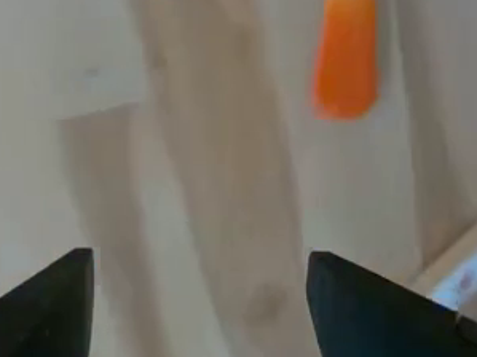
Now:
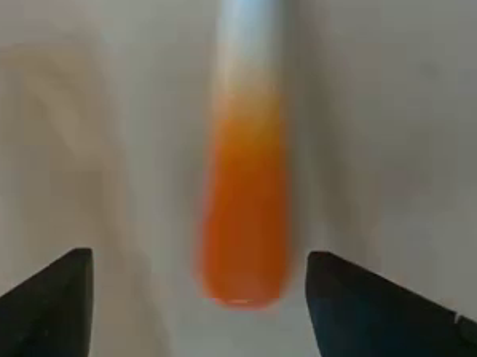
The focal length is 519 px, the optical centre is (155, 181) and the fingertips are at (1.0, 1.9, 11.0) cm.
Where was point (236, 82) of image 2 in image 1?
out of view
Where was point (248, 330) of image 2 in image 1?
[347, 134]
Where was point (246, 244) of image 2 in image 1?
[348, 74]
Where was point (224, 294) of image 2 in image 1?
[332, 108]
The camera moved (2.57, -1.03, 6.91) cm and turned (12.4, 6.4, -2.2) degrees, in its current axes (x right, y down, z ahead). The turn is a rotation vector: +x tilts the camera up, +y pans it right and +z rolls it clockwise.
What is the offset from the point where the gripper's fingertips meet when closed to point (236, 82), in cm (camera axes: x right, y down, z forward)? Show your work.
Match in image 1: out of view, so can't triangulate
Depth ≈ 12.0 cm
Right of the camera = (x - centre x) · depth / focal length = (236 - 155) · 12.0 / 519 = 1.9 cm
Down from the camera = (y - centre y) · depth / focal length = (82 - 181) · 12.0 / 519 = -2.3 cm
From the fingertips = (right, down, depth) - fingertips = (1.9, -2.3, 12.0) - (1.0, 1.9, 11.0) = (0.9, -4.2, 1.0) cm
Between the fingers? no
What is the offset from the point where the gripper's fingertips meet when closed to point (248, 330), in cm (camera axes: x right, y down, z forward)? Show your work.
Match in image 1: (347, 134)
Lens distortion: small
With the camera's turn undone = (347, 134) rotated by (-12.4, -6.4, 2.2) degrees = (284, 253)
Shift in y = 253 - 330 = -77 px
Pixels from centre = 253 - 181 = 72 px
Depth = (focal length · move down - pixels from centre · move ahead) / shift = (519 · (-1.03) - 72 · 6.91) / (-77) = (-534.57 - 497.52) / (-77) = -1032.09 / (-77) = 13.4 cm
Right of the camera = (x - centre x) · depth / focal length = (248 - 155) · 13.4 / 519 = 2.4 cm
Down from the camera = (y - centre y) · depth / focal length = (330 - 181) · 13.4 / 519 = 3.8 cm
From the fingertips = (right, down, depth) - fingertips = (2.4, 3.8, 13.4) - (1.0, 1.9, 11.0) = (1.4, 1.9, 2.4) cm
Between the fingers? no
